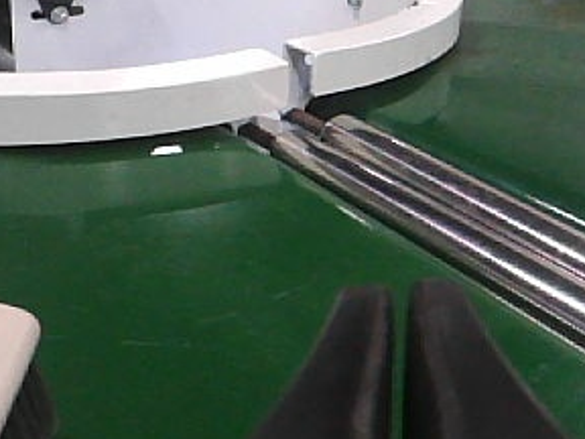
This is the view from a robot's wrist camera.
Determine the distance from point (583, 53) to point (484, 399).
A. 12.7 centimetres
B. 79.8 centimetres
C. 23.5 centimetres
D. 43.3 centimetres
B
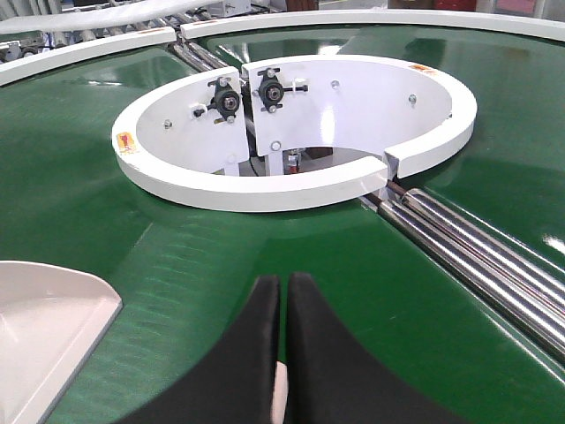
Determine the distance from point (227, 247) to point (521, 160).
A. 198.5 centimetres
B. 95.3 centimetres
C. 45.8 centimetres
C
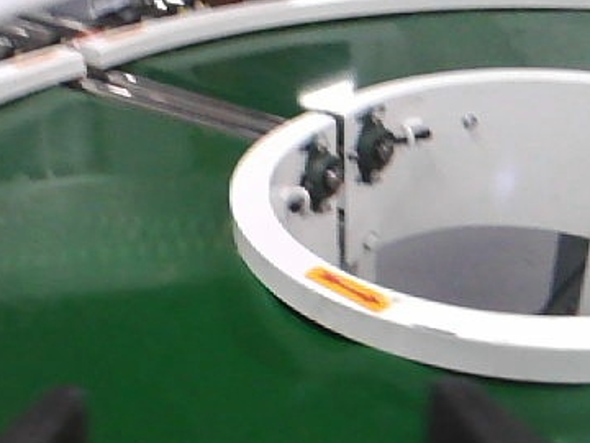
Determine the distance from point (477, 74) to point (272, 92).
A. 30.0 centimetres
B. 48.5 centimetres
A
